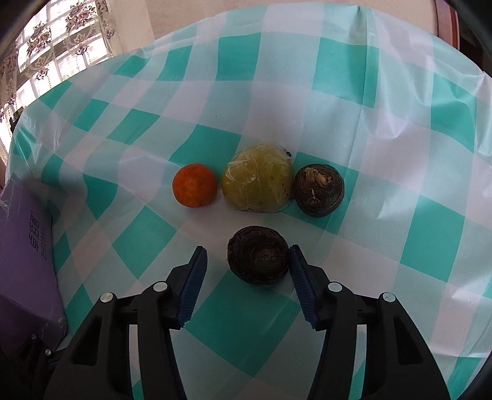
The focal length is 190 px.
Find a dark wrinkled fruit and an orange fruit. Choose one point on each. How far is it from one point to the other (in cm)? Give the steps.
Dark wrinkled fruit: pixel (257, 250), depth ≈ 11.0 cm
Orange fruit: pixel (193, 184), depth ≈ 14.6 cm
Offset across the image ≈ 6.5 cm
Depth offset = 14.6 - 11.0 = 3.6 cm
Total distance = sqrt(offset across the image^2 + depth offset^2) = sqrt(6.5^2 + 3.6^2) = 7.4 cm
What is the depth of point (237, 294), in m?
0.115
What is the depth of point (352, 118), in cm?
12.7
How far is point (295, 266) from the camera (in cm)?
10.4
